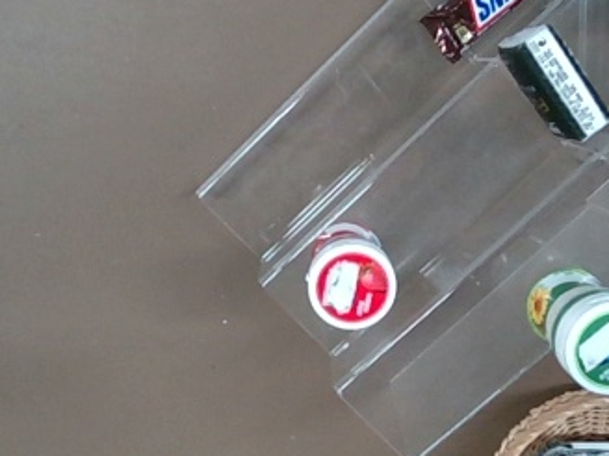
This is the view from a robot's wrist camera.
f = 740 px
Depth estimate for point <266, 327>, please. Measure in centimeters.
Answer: 62.4 cm
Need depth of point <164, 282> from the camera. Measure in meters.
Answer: 0.616 m
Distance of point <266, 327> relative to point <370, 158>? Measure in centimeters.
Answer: 16.7 cm
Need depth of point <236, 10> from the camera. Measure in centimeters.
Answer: 57.3 cm
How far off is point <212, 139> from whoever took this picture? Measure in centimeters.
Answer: 59.3 cm
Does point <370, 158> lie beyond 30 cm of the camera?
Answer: yes
